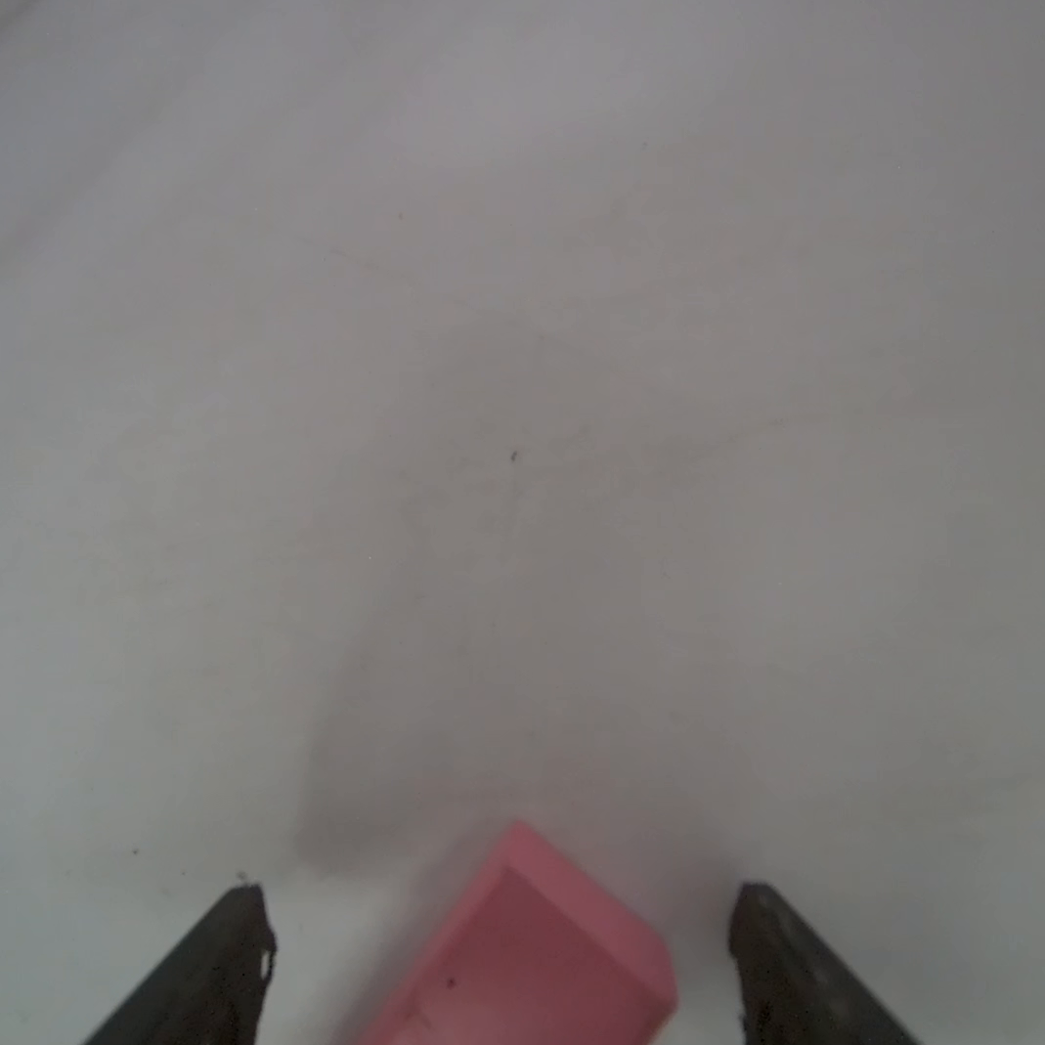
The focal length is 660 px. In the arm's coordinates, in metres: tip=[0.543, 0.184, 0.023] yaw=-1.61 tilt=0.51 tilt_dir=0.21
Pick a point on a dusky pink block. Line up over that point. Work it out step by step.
Dusky pink block: pixel (519, 1020)
Spot straight below the gripper: (497, 933)
Offset right in the picture ≈ 0.004 m
Offset up in the picture ≈ -0.008 m
Picture right, in the arm's axes = (cos(yaw), sin(yaw)) = (cos(-1.61), sin(-1.61)) = (-0.039, -0.999)
Picture up, in the arm's axes = (-sin(yaw), cos(yaw)) = (0.999, -0.039)
Move = offset right × picture right + offset up × picture up = 0.004 × (-0.039, -0.999) + (-0.008) × (0.999, -0.039) = (-0.008, -0.004) m
Target = tip + move = (0.543, 0.184) + (-0.008, -0.004) = (0.535, 0.180) m
Length of the move = √((-0.008)² + (-0.004)²) = 0.009 m
Lined up before the move (within 0.02 m)? 0.009 < 0.02, so yes
